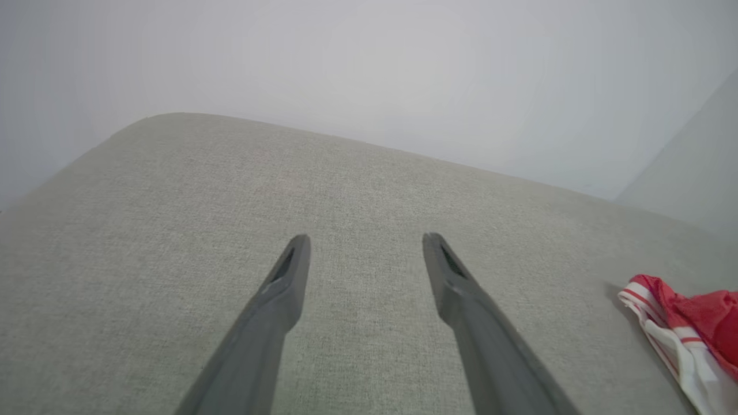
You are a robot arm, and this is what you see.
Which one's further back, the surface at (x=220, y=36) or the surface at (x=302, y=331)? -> The surface at (x=220, y=36).
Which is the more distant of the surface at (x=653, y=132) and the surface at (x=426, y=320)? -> The surface at (x=653, y=132).
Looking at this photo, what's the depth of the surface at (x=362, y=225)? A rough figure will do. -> About 25 cm.
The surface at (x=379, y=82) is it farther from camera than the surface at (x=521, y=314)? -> Yes.
